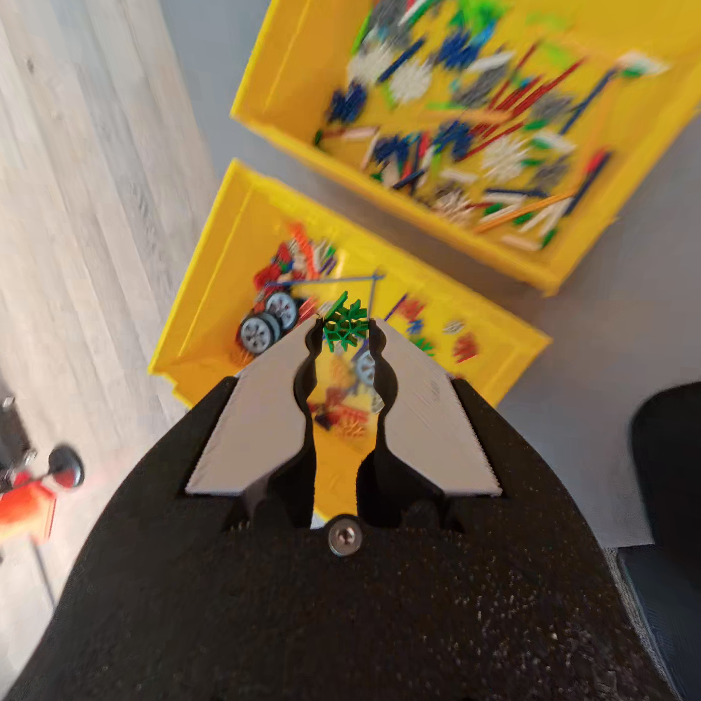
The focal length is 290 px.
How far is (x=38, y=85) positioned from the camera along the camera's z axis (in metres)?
1.358

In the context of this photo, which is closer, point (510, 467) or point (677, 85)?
point (510, 467)

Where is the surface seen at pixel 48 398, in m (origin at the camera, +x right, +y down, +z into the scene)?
(-1.593, 0.253, 1.550)

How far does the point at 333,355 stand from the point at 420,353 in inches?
9.10

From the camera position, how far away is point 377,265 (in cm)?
31.2

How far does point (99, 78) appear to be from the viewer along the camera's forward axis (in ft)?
4.103

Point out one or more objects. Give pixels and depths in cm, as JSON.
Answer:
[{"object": "grey counter", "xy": [569, 360], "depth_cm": 27.6}, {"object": "green spoked plastic connector", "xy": [344, 326], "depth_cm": 15.1}]

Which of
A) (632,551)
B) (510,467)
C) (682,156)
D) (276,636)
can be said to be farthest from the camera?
(632,551)

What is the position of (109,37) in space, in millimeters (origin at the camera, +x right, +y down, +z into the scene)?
(-997, -1294, 1215)

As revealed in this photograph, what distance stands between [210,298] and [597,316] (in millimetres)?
369

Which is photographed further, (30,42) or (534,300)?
(30,42)

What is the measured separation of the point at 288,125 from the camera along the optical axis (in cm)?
28.3

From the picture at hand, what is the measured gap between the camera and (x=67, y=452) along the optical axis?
4.993ft

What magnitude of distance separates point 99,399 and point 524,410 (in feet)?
5.965

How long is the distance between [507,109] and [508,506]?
0.336 metres

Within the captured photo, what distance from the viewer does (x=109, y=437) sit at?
1443 mm

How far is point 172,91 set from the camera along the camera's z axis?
1.159 m

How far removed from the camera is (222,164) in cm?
36.1
